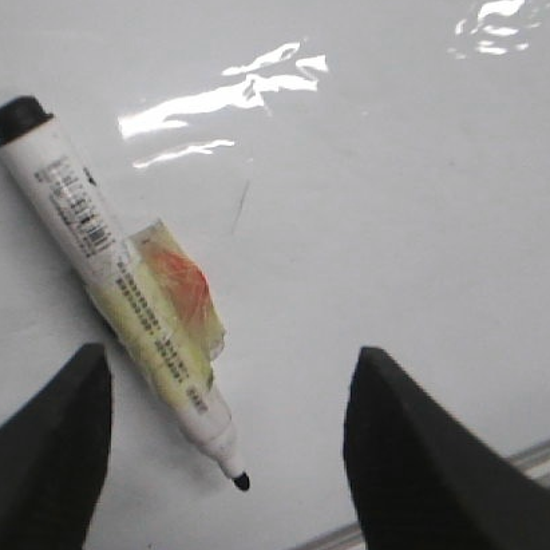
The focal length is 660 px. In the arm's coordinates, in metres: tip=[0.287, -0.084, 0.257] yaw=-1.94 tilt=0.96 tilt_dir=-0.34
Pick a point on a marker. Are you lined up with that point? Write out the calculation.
Marker: at (34, 145)
Going straight down, the gripper lands at: (233, 523)
Gap right in the image ≈ -0.048 m
Gap up in the image ≈ 0.063 m
Image right, in the arm's axes = (cos(yaw), sin(yaw)) = (cos(-1.94), sin(-1.94)) = (-0.361, -0.933)
Image up, in the arm's axes = (-sin(yaw), cos(yaw)) = (0.933, -0.361)
Move = gap right * image right + gap up * image up = -0.048 * (-0.361, -0.933) + 0.063 * (0.933, -0.361) = (0.076, 0.022) m
Goal = tip + move = (0.287, -0.084) + (0.076, 0.022) = (0.363, -0.062) m
Distance to move = sqrt(0.076^2 + 0.022^2) = 0.079 m
Lined up (within 0.02 m)? 0.079 >= 0.02, so no
